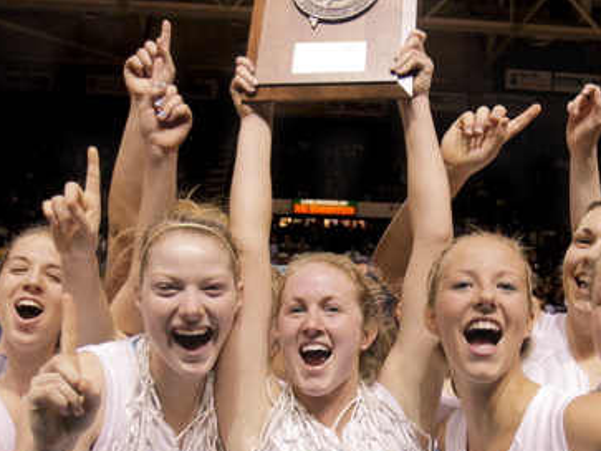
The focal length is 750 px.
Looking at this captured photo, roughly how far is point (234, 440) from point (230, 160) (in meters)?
15.9

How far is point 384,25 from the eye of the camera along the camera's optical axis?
7.58 feet

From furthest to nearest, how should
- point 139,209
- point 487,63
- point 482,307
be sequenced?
point 487,63 > point 139,209 > point 482,307

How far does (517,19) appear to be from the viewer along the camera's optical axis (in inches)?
575

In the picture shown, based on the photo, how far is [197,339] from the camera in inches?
77.2

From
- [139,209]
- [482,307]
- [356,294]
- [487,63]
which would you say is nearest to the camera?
[482,307]

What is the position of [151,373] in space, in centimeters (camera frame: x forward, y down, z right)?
(209, 42, -42)

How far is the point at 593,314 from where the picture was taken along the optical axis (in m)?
1.80

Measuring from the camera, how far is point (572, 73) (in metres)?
15.9

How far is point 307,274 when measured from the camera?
213cm

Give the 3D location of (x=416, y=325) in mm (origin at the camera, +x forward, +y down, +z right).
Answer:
(2169, 296, 343)

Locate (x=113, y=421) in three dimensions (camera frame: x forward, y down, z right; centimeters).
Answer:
(196, 52, -50)

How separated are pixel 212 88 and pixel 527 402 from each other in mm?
15475

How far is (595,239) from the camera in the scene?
2485 millimetres

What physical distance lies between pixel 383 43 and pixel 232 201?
0.66 meters

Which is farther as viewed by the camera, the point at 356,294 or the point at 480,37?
the point at 480,37

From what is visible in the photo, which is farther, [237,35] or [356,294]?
[237,35]

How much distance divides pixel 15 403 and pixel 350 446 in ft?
3.05

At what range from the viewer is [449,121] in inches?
646

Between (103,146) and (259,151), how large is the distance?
15.4 meters

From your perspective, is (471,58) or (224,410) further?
(471,58)

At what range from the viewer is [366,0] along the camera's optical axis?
2.34m

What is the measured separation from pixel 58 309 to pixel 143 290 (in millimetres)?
838
